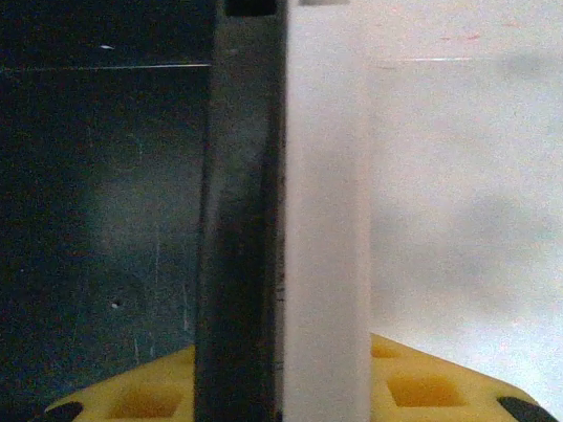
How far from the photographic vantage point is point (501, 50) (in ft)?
0.401

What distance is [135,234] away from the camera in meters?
0.132

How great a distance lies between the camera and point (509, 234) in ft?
0.393

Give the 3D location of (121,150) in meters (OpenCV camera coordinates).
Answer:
(-0.053, -0.020, 0.135)

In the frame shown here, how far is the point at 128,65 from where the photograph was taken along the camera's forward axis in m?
0.138

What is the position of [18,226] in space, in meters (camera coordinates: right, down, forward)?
(-0.088, 0.005, 0.136)

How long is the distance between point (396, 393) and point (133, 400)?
0.045 m

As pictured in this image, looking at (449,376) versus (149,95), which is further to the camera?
(149,95)

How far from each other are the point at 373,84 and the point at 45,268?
122mm

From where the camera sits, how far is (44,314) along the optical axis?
0.435 ft

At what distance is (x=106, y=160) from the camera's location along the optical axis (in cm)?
13.5

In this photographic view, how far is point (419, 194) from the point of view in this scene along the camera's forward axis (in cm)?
12.3

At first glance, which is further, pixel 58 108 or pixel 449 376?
pixel 58 108

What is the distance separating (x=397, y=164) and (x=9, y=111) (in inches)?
5.20

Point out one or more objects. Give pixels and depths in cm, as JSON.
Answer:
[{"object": "black bin", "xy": [242, 211], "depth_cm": 5.3}, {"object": "white bin", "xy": [326, 211], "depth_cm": 5.1}]

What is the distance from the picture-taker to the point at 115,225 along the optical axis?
13.3cm

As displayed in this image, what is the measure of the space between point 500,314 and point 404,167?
5.1 centimetres
